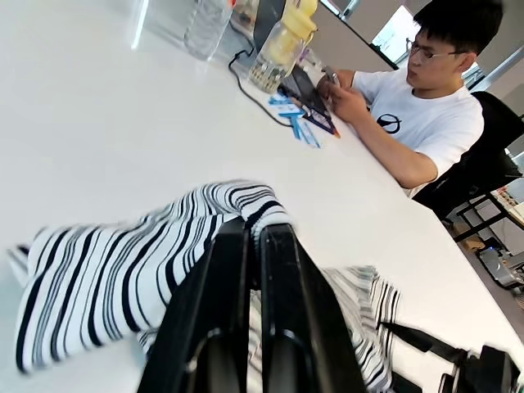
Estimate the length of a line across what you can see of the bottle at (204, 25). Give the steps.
True span ≈ 6.0 cm
Endpoints: (191, 20), (223, 33)
Span in pixels = √((223 − 191)² + (33 − 20)²) = 35 px
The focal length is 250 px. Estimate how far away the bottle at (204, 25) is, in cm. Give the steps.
Distance = focal length × true span / span in pixels = 250 × 6.0 / 35 = 42.9 cm
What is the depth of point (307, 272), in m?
0.063
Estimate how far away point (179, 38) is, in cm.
48.9
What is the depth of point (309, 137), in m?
0.561
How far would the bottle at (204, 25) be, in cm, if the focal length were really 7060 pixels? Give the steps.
Distance = focal length × true span / span in pixels = 7060 × 6.0 / 35 = 1210.3 cm
